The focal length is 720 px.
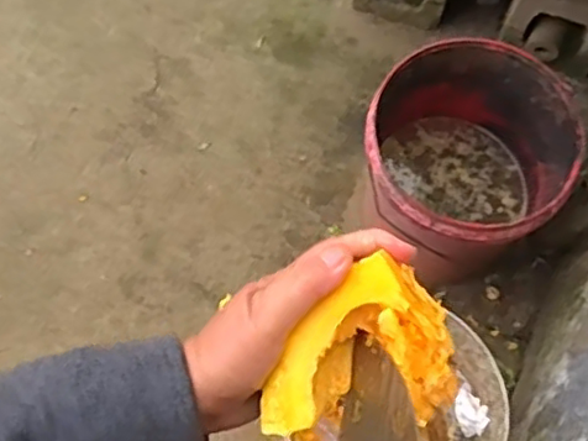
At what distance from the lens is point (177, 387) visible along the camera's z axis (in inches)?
14.35

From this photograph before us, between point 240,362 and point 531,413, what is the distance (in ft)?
2.981

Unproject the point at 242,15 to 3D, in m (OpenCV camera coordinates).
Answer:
(-0.108, -0.428, 1.491)

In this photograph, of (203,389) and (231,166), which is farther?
(231,166)

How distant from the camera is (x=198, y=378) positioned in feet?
1.200

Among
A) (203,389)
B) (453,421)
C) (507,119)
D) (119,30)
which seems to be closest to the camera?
(203,389)

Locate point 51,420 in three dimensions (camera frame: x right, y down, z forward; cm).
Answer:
(-12.0, 9.9, 34.8)

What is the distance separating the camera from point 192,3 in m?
1.485

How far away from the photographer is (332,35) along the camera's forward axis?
1487 millimetres

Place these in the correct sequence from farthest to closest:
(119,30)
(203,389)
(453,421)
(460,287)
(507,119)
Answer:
(119,30)
(460,287)
(507,119)
(453,421)
(203,389)

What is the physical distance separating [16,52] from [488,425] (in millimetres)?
1137

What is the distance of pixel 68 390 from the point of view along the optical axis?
0.356m

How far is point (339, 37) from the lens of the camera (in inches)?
58.48

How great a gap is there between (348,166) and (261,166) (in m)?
0.170

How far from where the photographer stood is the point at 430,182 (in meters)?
1.258

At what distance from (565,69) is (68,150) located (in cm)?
99.3

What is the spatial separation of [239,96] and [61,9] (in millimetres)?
431

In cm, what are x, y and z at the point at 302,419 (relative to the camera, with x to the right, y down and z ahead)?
(0.4, 10.2, 37.4)

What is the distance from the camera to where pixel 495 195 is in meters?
1.252

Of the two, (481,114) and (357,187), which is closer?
(481,114)

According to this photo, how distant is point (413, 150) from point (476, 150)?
0.110 metres

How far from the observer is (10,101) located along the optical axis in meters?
1.428

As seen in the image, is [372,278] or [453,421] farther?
[453,421]
